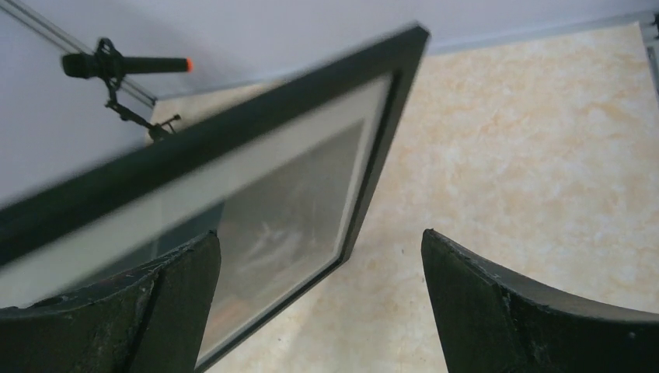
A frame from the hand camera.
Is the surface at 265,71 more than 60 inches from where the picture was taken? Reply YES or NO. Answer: NO
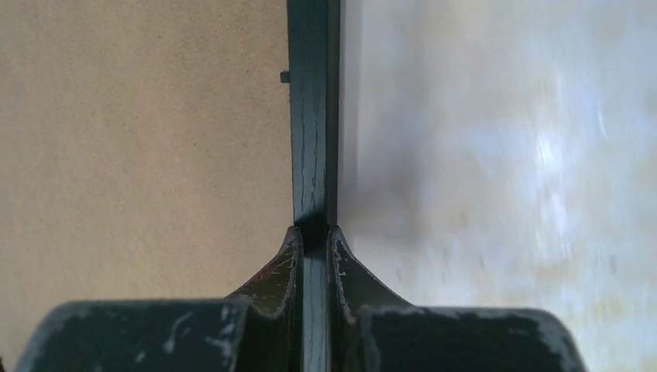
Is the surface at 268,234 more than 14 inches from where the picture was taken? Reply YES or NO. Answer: NO
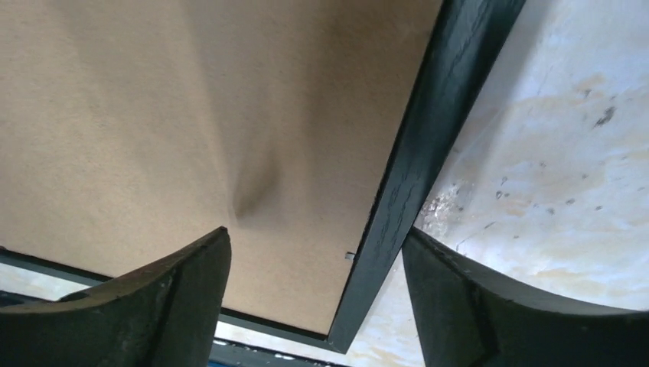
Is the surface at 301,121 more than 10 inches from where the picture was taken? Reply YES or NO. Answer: NO
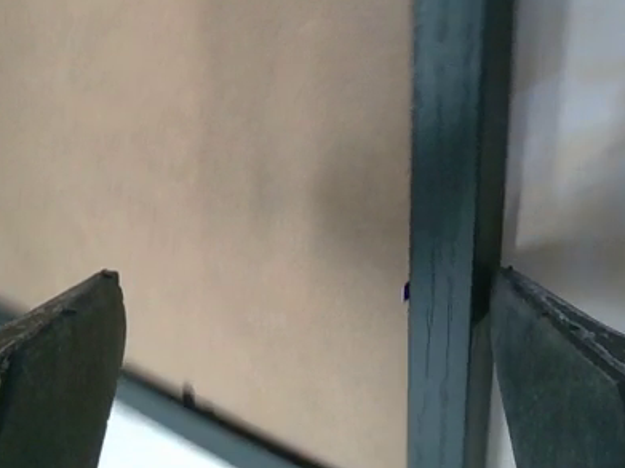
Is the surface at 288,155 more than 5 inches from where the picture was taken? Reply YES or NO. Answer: YES
